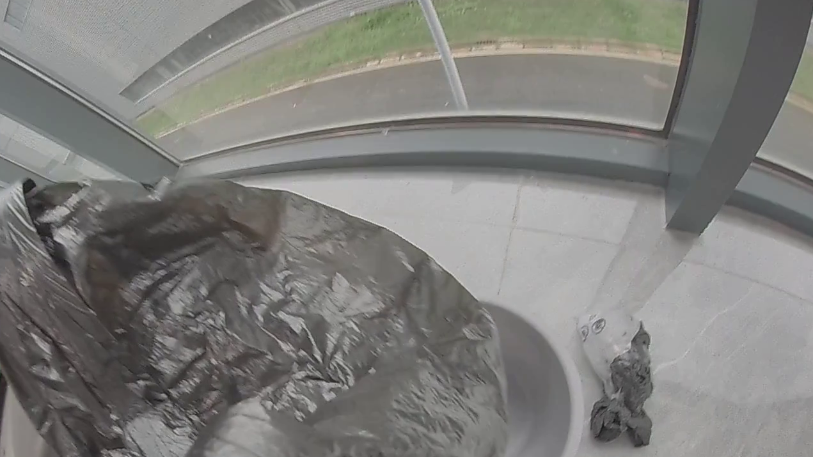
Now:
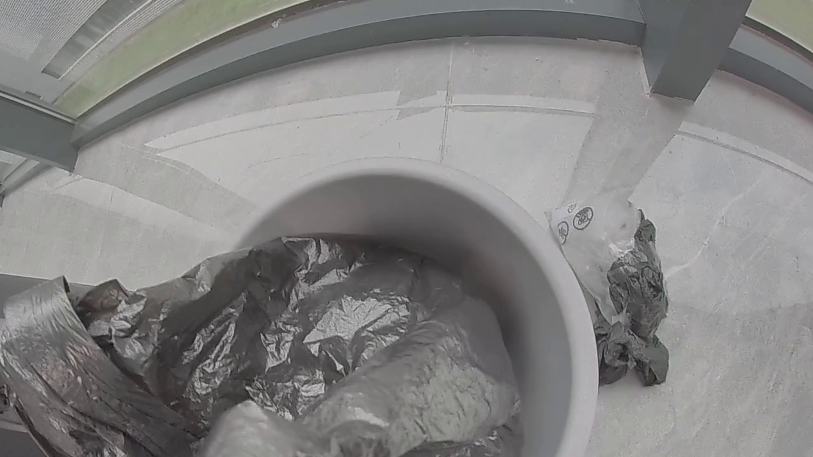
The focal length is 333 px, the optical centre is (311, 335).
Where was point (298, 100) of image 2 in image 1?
[396, 199]
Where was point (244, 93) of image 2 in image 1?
[349, 181]
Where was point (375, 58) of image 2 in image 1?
[460, 176]
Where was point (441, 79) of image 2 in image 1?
[509, 203]
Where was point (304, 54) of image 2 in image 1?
[404, 161]
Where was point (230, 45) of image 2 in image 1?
[342, 138]
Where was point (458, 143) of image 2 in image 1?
[517, 257]
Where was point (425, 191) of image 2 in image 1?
[505, 316]
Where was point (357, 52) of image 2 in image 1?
[447, 168]
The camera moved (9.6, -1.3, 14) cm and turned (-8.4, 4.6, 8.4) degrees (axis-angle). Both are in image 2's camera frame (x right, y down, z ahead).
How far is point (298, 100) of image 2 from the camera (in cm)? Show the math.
Same point in image 1: (396, 199)
Lens distortion: too large to triangulate
Depth: about 47.2 cm
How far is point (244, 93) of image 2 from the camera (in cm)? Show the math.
Same point in image 1: (349, 181)
Lens distortion: too large to triangulate
Depth: about 53.1 cm
